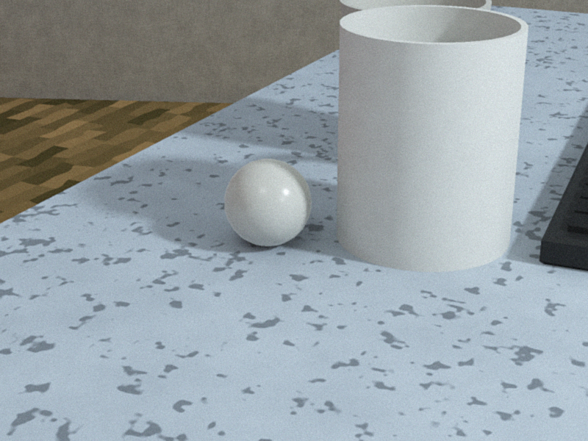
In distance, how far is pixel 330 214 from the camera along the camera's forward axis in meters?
0.510

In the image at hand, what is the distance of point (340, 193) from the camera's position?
0.468 m

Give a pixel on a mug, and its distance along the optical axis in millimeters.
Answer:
(428, 134), 425 millimeters

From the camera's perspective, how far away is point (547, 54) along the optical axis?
81.6 centimetres

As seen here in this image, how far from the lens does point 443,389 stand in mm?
361

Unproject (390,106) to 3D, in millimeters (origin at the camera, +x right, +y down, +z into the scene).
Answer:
(40, -47, 426)

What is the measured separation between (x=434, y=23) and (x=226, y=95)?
121.56 inches

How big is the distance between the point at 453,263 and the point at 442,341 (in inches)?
2.49

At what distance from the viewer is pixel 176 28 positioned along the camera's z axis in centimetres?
346.6

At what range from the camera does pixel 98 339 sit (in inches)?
15.51

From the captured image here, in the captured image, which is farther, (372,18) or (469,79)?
(372,18)

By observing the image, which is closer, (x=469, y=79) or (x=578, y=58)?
(x=469, y=79)

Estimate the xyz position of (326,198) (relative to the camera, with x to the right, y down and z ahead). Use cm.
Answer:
(1.7, -1.1, 53.0)

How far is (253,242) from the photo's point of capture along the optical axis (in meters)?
0.465

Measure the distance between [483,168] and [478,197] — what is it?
1.3cm

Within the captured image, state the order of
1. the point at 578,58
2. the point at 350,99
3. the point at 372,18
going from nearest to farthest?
the point at 350,99 → the point at 372,18 → the point at 578,58

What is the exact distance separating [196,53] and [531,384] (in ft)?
10.552

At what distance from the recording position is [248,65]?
137.45 inches
